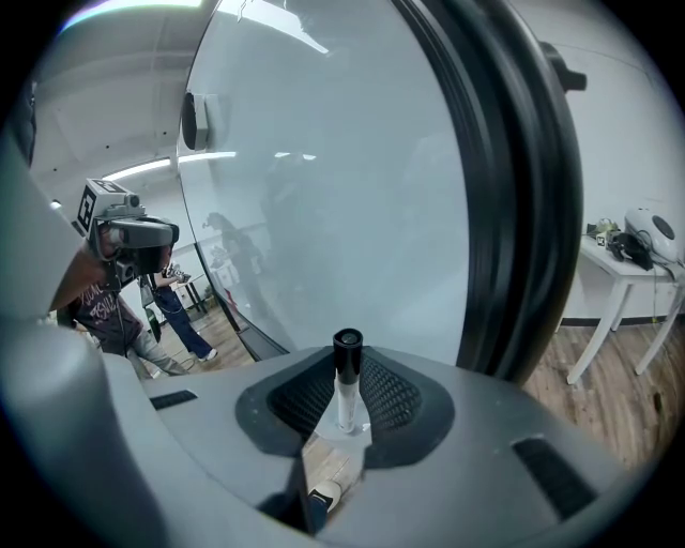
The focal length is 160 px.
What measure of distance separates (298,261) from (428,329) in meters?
0.110

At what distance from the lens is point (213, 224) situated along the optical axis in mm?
299

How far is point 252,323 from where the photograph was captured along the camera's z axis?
41.1cm

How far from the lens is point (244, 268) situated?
24.8 centimetres

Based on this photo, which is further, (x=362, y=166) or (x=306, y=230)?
(x=306, y=230)

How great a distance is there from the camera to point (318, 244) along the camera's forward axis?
111 mm

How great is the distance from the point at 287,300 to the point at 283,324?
0.243 ft

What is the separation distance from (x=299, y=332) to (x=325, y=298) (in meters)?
0.102

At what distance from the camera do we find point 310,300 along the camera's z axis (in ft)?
0.485

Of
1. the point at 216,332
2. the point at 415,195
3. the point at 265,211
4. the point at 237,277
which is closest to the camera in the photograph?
the point at 415,195

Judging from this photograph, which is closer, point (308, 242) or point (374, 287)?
point (374, 287)

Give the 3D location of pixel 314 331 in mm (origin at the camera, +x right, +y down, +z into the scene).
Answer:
(-34, 67, 171)

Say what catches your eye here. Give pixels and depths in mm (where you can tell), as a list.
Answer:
- white table (623, 271)
- marker (345, 369): 100 mm

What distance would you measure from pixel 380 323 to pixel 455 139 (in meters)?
0.105

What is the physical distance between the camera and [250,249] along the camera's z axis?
0.646 feet

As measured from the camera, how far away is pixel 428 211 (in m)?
0.061

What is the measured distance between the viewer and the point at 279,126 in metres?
0.089

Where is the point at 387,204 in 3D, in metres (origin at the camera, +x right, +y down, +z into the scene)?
(0.020, -0.031, 0.071)
